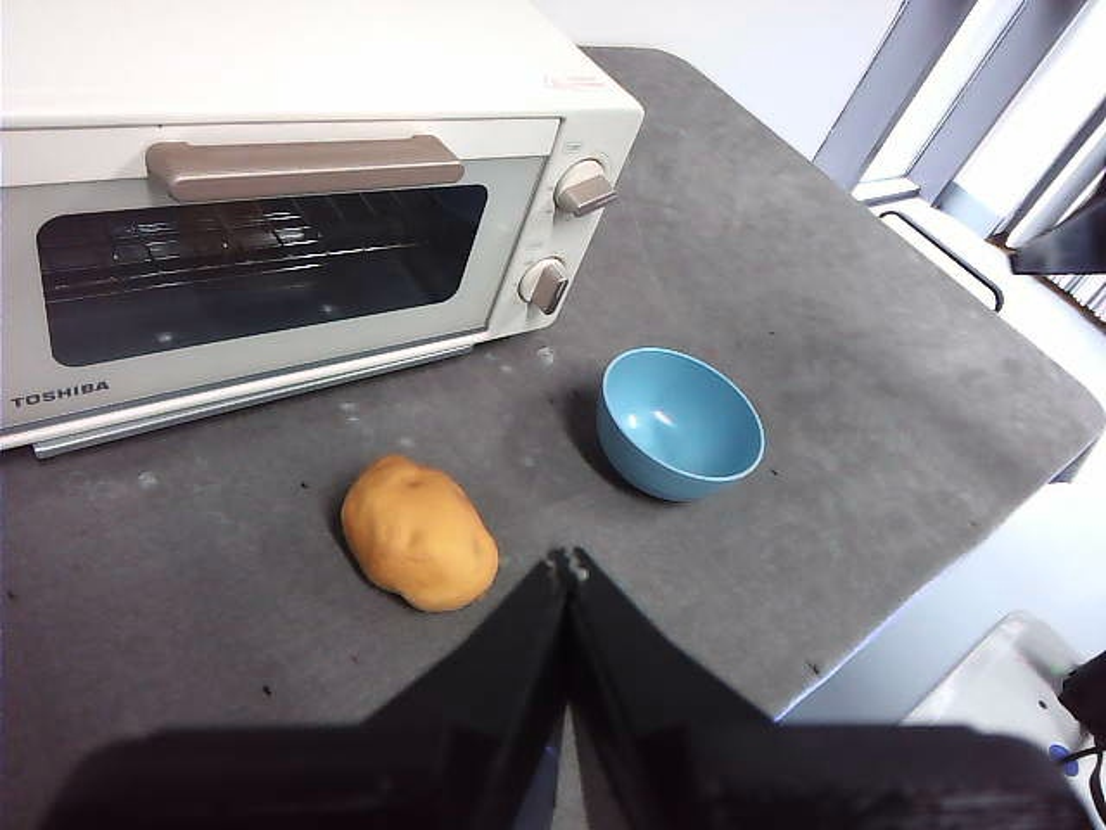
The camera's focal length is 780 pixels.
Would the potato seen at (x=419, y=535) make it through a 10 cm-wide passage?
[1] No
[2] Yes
2

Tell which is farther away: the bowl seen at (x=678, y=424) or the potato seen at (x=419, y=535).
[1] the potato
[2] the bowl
2

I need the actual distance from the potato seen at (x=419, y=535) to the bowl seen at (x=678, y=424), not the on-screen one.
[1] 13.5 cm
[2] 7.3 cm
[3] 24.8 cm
3

